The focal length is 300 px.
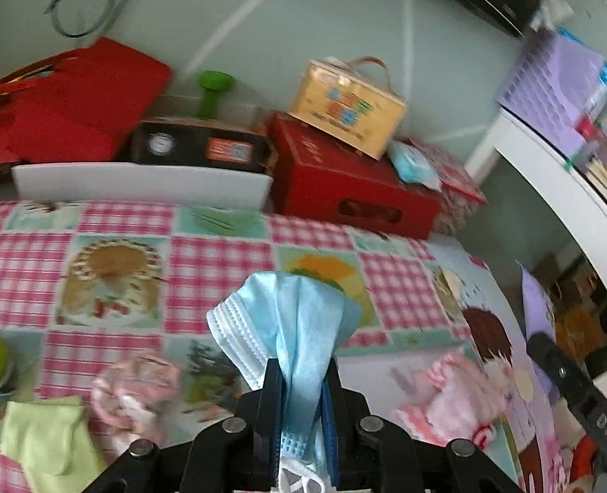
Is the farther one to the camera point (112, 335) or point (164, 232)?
point (164, 232)

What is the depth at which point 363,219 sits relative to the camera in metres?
0.556

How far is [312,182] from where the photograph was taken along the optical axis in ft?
1.608

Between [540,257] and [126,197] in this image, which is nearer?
[126,197]

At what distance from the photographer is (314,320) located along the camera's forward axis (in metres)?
0.115

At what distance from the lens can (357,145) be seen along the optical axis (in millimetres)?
574

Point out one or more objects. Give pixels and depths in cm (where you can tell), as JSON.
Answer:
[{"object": "black box", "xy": [201, 143], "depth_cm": 37.8}, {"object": "folded light blue face mask", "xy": [294, 327], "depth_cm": 11.4}, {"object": "white shelf", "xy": [592, 229]}, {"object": "yellow gift box", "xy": [348, 107], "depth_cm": 54.0}, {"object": "yellow-green cloth", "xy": [49, 444]}, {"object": "white tray", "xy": [142, 185], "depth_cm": 37.2}]

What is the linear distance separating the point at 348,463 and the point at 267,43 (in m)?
0.690

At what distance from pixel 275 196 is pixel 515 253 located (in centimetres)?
136.7

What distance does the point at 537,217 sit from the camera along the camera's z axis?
1103 millimetres

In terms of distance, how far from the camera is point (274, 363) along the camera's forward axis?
4.10 inches

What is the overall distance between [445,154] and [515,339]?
1.809 ft

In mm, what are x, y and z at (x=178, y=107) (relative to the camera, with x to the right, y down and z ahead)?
(-275, -323, 587)

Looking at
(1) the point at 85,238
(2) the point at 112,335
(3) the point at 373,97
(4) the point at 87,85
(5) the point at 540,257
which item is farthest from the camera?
(5) the point at 540,257

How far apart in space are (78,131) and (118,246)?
18.6 cm

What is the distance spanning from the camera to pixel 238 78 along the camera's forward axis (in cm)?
58.0

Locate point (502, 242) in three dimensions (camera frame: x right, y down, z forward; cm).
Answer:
(91.8, -5.2, 118.0)

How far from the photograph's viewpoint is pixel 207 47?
51.1cm
